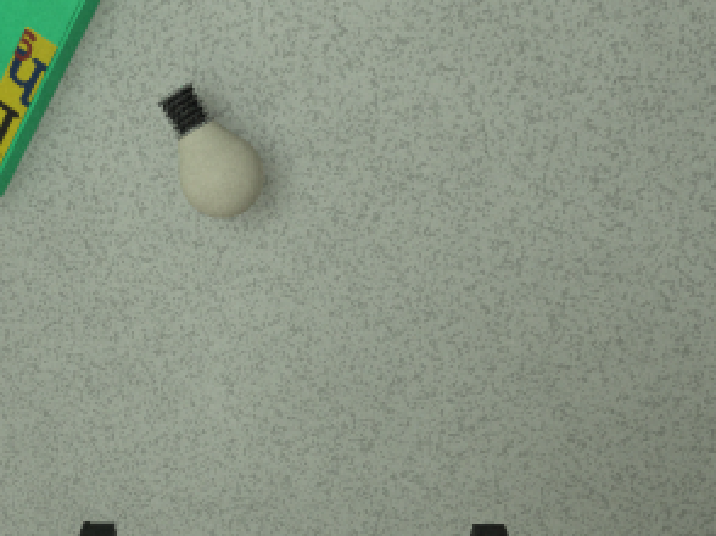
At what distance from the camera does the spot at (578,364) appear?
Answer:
24.5 cm
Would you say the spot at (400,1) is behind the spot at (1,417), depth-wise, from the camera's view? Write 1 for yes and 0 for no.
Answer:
0
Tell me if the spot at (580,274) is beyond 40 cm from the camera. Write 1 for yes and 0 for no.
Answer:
0
